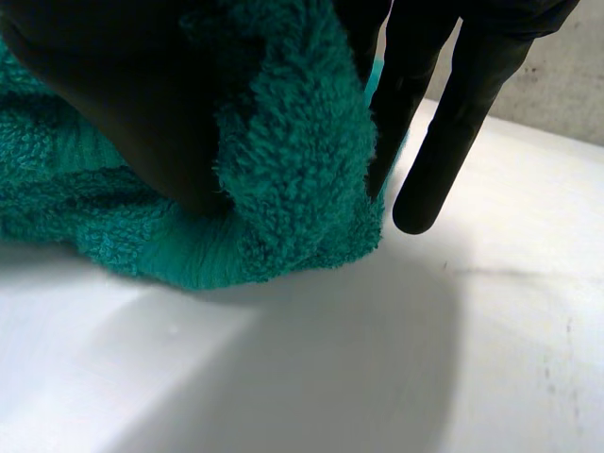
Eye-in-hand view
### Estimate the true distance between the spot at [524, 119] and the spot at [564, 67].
Around 8.2 centimeters, point to point.

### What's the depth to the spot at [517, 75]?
Estimated at 55.0 centimeters.

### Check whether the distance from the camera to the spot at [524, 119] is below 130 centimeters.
yes

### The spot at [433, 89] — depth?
Its depth is about 61.2 centimeters.

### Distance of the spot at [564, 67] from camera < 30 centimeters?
no

